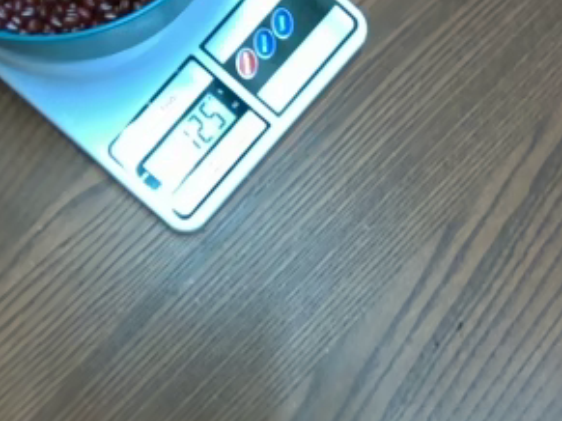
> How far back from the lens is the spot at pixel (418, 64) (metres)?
0.362 meters
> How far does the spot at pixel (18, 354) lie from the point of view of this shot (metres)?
0.314 meters
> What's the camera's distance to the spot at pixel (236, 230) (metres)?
0.336 meters
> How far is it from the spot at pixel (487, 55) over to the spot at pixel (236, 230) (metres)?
0.169 meters
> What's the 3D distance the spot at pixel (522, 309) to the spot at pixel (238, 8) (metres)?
0.217 meters
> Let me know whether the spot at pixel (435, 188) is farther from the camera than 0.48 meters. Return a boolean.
false
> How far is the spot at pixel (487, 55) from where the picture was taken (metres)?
0.367 meters
